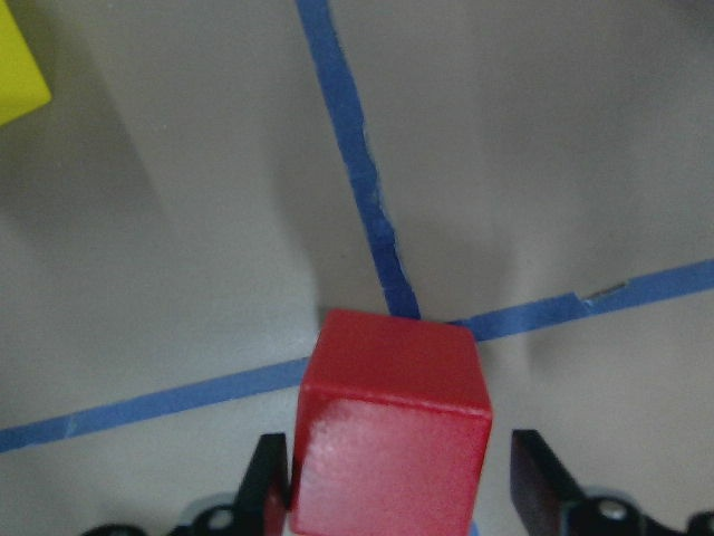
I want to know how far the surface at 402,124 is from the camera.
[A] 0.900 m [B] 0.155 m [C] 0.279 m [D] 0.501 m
[B]
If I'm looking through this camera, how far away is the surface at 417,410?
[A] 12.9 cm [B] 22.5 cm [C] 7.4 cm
[A]
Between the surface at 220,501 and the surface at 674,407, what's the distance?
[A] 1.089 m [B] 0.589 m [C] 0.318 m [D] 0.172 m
[D]
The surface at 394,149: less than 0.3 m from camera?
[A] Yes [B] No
[A]
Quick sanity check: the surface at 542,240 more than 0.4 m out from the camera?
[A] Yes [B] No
[B]
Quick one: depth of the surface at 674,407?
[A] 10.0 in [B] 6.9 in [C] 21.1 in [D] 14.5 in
[B]
